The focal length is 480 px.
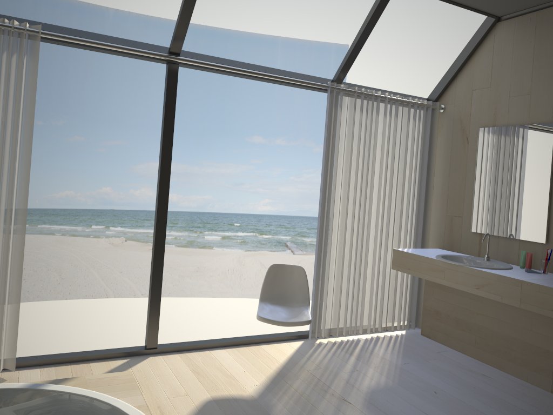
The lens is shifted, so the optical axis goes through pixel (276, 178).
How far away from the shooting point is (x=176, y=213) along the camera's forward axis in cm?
1365

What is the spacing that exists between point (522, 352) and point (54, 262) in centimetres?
1180

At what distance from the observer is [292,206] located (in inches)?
567

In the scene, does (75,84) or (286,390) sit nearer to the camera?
(286,390)

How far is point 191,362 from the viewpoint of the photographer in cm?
326

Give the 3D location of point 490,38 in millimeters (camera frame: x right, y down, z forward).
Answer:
(1789, -1171, 3995)

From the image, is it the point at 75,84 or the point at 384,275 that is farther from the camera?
the point at 75,84

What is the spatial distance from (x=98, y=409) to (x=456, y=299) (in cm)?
287

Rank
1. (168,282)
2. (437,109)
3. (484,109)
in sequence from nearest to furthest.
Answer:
1. (484,109)
2. (437,109)
3. (168,282)

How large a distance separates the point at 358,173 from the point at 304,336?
56.1 inches

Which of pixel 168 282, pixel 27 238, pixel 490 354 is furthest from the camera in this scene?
pixel 168 282

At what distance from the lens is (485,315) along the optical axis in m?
3.71

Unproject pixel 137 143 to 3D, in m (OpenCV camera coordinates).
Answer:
(-3.84, -0.98, 13.25)

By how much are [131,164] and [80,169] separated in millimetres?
1323

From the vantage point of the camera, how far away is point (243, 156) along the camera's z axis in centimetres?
1411

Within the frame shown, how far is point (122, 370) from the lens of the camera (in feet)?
10.0

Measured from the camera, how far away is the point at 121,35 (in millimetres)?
12987

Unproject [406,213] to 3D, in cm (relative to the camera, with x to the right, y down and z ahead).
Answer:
(115, 31, 425)

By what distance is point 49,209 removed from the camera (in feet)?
40.4

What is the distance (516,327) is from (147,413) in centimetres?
264

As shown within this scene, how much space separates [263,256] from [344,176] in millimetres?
10613

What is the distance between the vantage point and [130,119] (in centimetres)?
1315
